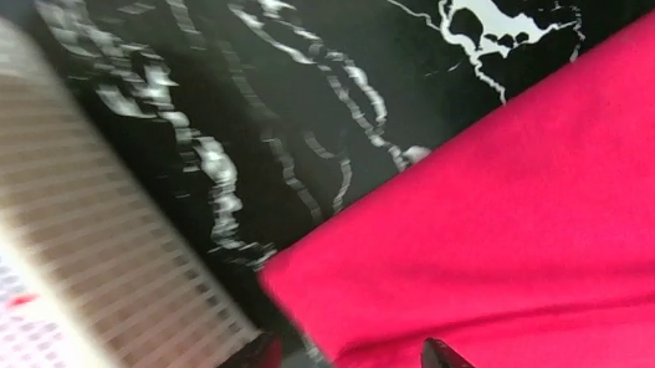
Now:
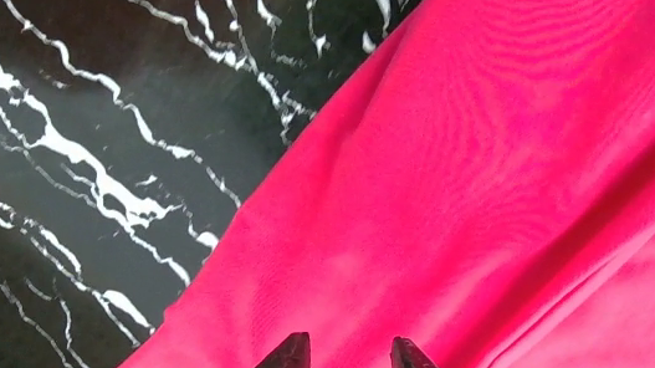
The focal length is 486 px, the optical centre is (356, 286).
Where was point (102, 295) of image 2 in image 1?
[403, 152]
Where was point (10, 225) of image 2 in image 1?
[309, 61]
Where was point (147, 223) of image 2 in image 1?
[507, 51]
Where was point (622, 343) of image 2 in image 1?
out of view
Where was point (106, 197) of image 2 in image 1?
[457, 15]
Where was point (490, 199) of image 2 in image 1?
out of view
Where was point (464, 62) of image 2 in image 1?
out of view
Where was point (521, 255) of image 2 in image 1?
out of view
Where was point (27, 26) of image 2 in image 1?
out of view
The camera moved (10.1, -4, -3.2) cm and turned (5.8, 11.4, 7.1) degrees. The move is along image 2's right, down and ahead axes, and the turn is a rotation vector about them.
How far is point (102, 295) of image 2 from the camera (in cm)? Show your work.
Same point in image 1: (403, 152)
Lens distortion: small
With the camera's turn undone = (403, 152) rotated by (-5.8, -11.4, -7.1) degrees = (293, 205)
Parallax in x = 293 - 102 = 191 px
Pixels from centre = 293 - 356 = -63 px
Depth = (focal length * move right - pixels from centre * move ahead) / parallax = (486 * 10.1 - (-63) * (-3.2)) / 191 = (4908.6 - 201.6) / 191 = 4707 / 191 = 24.6 cm
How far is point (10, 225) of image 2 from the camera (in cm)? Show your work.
Same point in image 1: (309, 61)
Lens distortion: small
With the camera's turn undone = (309, 61) rotated by (-5.8, -11.4, -7.1) degrees = (187, 123)
Parallax in x = 187 - 10 = 177 px
Pixels from centre = 187 - 356 = -169 px
Depth = (focal length * move right - pixels from centre * move ahead) / parallax = (486 * 10.1 - (-169) * (-3.2)) / 177 = (4908.6 - 540.8) / 177 = 4367.8 / 177 = 24.7 cm
